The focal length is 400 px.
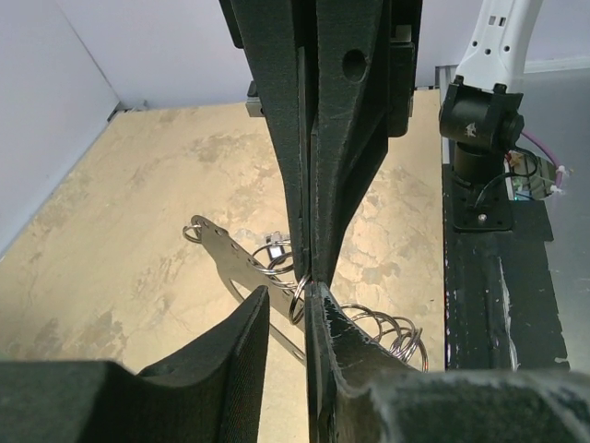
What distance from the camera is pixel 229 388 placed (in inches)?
2.54

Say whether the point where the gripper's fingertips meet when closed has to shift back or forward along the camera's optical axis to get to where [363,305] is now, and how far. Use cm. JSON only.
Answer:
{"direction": "forward", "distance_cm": 31.6}

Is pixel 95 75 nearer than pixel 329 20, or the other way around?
pixel 329 20

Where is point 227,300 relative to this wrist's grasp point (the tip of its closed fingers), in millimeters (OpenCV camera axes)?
(-86, 76, 366)

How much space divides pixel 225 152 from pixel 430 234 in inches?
15.81

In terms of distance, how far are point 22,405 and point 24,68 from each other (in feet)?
3.014

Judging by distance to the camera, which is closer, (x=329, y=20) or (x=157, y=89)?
(x=329, y=20)

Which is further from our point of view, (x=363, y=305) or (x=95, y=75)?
(x=95, y=75)

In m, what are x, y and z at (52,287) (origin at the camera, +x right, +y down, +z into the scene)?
(-0.365, 0.099, 0.607)

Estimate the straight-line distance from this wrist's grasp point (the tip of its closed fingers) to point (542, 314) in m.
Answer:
0.369

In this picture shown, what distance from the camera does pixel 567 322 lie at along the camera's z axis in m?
0.388

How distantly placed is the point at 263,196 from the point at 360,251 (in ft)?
0.635

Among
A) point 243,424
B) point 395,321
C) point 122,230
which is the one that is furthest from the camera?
point 122,230

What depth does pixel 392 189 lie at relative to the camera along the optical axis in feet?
1.876

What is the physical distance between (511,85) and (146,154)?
64.3cm

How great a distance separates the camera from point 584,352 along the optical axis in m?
0.367

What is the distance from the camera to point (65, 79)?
84.1cm

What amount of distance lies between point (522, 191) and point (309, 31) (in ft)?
1.573

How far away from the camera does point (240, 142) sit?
73.9 cm

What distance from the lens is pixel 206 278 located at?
54.6cm

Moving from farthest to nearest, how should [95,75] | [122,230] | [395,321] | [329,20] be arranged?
[95,75]
[122,230]
[395,321]
[329,20]

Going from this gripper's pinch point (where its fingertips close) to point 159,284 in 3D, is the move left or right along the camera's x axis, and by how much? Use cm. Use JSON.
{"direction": "left", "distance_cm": 18.8}

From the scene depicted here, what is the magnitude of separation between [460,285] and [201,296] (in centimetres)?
32.5

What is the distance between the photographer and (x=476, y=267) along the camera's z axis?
0.456m

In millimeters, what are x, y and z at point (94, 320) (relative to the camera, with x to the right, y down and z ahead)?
(-271, 134, 544)

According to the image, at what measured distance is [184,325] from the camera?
50.4 cm

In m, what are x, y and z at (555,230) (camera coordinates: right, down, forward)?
(0.314, 0.011, 0.459)
